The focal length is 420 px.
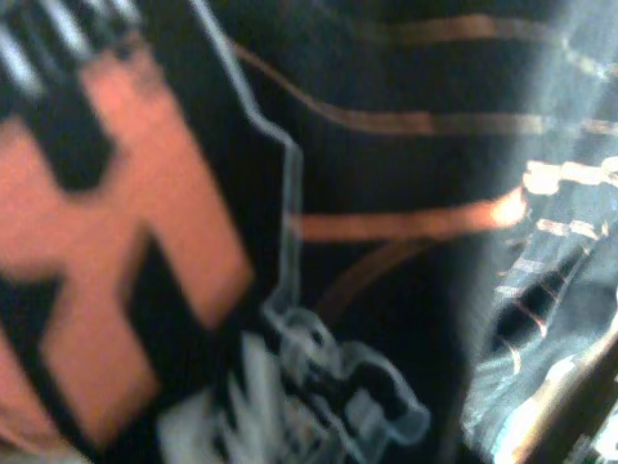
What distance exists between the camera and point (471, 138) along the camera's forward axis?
89mm

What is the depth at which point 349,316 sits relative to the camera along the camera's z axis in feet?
0.28

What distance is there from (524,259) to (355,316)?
0.323 feet

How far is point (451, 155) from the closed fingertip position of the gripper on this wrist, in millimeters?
56

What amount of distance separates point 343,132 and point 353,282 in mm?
30

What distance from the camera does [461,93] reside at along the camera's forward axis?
8.6cm

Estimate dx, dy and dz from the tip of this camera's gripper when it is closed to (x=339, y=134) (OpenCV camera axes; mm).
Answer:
(-3, -52, -16)

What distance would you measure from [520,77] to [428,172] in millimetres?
33

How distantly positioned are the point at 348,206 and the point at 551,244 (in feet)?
0.41

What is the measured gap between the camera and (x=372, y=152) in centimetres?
8.1

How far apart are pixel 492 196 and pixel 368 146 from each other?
3.4cm

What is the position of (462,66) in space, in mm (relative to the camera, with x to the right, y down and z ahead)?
(32, -35, 85)

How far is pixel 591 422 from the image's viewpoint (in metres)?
0.32

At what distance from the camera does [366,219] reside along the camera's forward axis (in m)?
0.09

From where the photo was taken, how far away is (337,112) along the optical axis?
7.7 cm

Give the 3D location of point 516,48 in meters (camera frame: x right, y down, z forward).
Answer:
(0.047, -0.041, 0.089)

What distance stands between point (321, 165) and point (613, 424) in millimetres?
399

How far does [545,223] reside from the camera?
152 millimetres

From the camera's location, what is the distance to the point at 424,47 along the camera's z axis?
3.17 inches

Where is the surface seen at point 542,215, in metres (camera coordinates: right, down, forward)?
(0.087, -0.006, 0.147)
